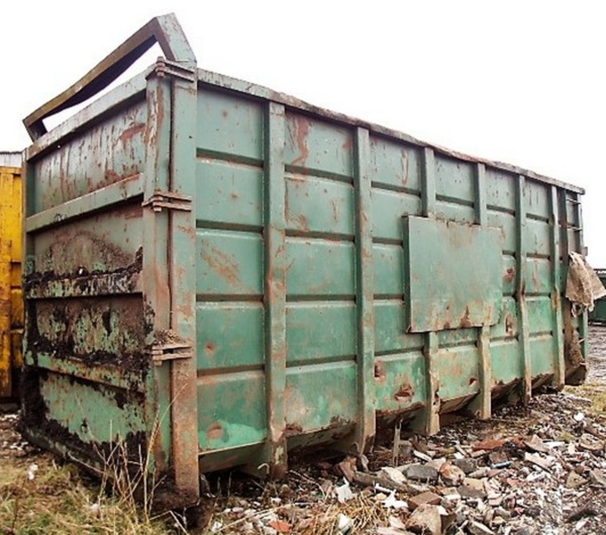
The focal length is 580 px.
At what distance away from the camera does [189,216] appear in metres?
2.59

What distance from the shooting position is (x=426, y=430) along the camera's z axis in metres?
3.73

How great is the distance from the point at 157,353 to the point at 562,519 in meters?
2.18

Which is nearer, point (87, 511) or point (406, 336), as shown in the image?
point (87, 511)

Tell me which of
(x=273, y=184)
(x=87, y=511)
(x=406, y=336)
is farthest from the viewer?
(x=406, y=336)

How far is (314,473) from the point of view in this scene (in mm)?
3268

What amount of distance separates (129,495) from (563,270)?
433 cm

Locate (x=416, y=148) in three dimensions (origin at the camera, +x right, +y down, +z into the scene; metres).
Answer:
(0.75, -0.79, 3.83)

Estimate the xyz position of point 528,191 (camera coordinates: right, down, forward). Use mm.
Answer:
(1919, -643, 4910)

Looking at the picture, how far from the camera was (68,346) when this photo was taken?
3244 mm

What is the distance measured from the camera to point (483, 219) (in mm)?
4320

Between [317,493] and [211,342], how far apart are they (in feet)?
3.33

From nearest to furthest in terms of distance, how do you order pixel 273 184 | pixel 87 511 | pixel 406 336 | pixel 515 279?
1. pixel 87 511
2. pixel 273 184
3. pixel 406 336
4. pixel 515 279

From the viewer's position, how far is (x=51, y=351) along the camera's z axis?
3.41 m

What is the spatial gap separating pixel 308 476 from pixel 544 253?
310 cm

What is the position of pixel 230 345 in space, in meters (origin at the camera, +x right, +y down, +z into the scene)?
(-0.35, 0.37, 2.76)

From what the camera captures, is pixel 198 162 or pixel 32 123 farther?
pixel 32 123

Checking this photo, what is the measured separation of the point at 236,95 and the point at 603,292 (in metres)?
4.25

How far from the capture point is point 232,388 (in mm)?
2756

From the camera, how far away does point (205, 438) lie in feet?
8.70

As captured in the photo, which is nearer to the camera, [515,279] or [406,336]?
[406,336]

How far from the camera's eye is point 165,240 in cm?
252

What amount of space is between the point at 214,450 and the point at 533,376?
10.4 ft
